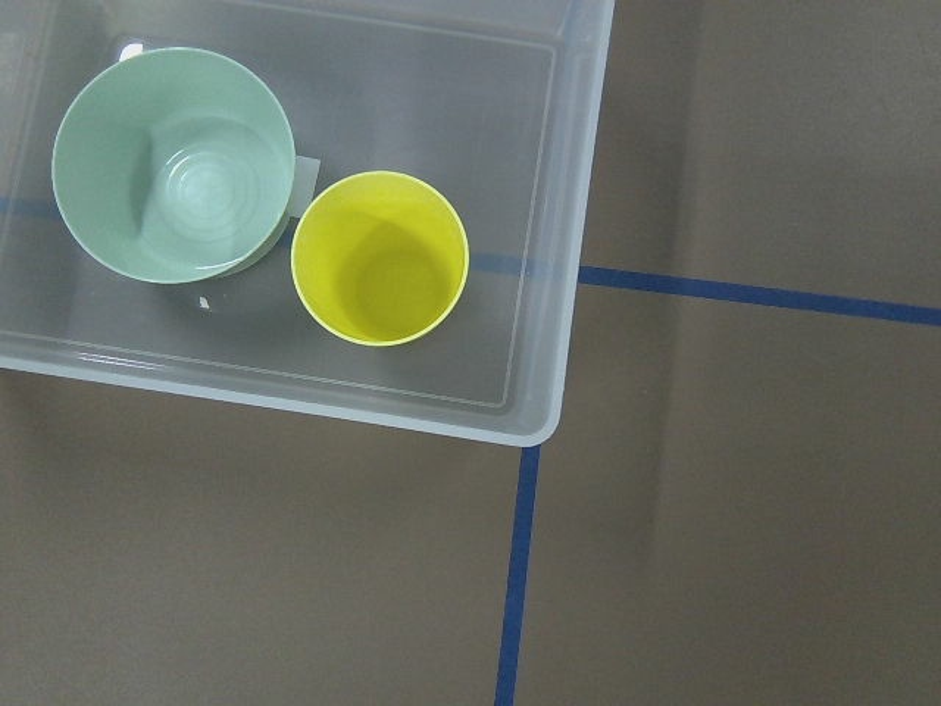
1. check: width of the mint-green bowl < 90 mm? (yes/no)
No
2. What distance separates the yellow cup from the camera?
367 mm
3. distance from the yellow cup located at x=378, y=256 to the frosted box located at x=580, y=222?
128 mm
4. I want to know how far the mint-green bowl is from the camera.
378 mm
